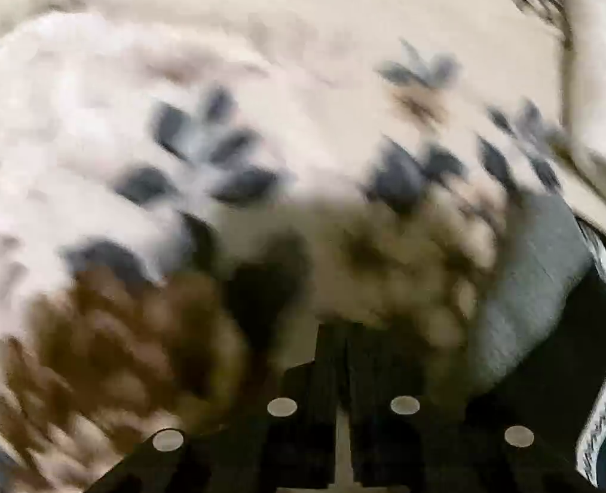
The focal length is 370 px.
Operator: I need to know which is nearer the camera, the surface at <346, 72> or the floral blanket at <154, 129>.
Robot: floral blanket at <154, 129>
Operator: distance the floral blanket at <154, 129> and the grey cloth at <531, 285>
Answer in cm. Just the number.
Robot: 19.0
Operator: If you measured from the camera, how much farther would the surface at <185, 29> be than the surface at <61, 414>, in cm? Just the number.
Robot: 4.4
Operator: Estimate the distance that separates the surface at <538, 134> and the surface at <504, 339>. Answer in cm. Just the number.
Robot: 13.6
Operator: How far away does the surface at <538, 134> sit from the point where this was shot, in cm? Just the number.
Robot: 19.5
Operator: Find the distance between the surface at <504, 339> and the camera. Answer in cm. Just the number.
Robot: 15.0
